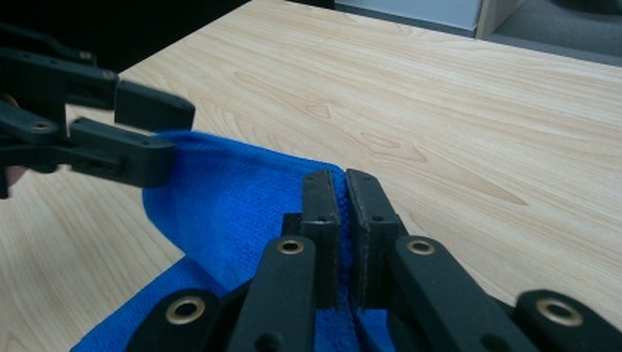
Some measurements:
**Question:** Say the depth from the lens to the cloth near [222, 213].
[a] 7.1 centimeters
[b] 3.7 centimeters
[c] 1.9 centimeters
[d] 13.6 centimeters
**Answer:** d

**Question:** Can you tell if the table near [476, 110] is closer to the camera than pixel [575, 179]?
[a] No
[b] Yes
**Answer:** a

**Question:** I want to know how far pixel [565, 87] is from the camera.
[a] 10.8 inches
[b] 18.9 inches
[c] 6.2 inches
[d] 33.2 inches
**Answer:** a

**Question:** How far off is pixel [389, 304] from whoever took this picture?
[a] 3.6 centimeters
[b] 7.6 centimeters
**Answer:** b

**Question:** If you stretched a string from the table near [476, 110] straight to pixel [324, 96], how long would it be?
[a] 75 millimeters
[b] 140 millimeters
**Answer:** b

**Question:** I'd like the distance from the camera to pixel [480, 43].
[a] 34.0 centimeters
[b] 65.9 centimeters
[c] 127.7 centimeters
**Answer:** a

